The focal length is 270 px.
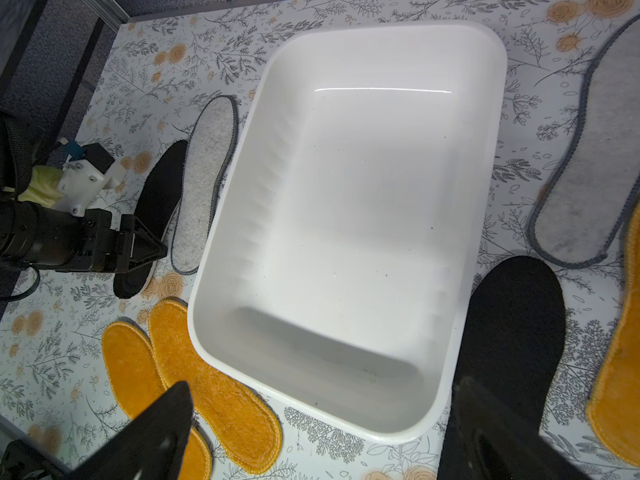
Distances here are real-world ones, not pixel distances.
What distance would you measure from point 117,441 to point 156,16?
2.369 feet

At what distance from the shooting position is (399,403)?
0.230 m

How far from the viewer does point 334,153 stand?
33.4cm

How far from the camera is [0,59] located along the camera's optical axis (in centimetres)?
47.3

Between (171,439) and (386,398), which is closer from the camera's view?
(171,439)

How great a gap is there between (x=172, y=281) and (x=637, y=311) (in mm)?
493

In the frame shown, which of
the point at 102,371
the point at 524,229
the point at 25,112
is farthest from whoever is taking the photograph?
the point at 25,112

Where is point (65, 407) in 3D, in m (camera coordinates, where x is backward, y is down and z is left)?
(-0.384, 0.224, 0.366)

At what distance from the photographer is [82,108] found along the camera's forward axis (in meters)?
0.593

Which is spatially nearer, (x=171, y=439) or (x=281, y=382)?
(x=171, y=439)

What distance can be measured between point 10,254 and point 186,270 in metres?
0.163

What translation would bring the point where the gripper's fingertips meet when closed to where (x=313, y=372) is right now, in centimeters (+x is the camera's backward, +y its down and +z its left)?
(-18.0, 7.5, 0.7)

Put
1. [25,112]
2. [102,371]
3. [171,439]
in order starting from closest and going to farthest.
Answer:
[171,439]
[102,371]
[25,112]

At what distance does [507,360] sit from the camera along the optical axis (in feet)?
0.779

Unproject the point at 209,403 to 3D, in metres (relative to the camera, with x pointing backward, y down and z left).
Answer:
(-0.310, 0.177, 0.128)

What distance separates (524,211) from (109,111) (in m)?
0.690

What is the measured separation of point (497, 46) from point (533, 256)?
18.1 centimetres

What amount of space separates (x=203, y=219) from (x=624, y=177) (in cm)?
46.7

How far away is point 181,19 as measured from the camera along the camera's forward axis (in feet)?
1.690

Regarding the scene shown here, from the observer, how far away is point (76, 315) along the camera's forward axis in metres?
0.420

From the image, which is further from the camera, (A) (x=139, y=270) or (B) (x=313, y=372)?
(A) (x=139, y=270)

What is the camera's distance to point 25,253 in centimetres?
26.2

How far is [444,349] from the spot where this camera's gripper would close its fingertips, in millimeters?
145

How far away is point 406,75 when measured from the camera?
0.313 m

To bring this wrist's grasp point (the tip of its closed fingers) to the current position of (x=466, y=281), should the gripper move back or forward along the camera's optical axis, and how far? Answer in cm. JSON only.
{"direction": "forward", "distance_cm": 10.7}

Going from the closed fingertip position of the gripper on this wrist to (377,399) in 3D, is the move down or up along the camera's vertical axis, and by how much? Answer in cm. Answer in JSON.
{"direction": "down", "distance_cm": 8.2}

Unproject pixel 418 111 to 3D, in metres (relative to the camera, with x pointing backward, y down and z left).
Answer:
(-0.316, -0.140, -0.116)
